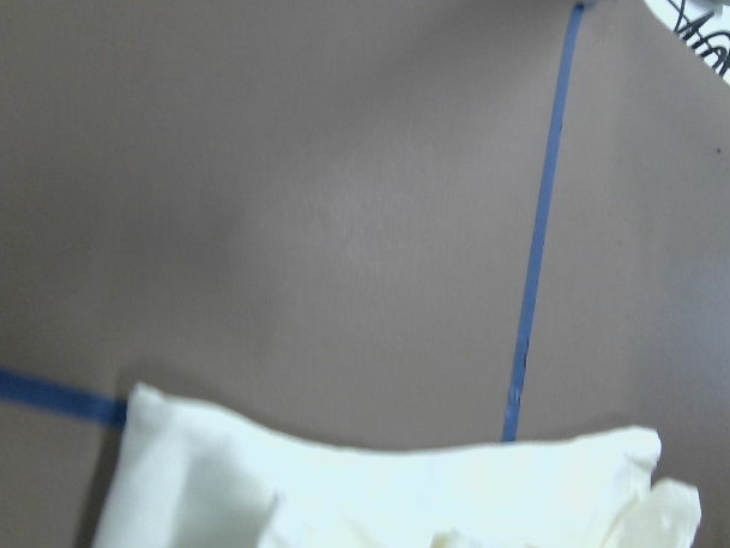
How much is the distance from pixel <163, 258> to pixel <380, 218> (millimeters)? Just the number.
105
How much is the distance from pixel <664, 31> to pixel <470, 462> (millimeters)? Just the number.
393
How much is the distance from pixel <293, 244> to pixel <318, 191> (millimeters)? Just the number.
29
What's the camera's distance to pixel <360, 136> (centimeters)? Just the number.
27.6
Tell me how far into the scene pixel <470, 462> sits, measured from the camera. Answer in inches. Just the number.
10.8
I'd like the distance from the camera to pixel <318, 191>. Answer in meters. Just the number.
0.258
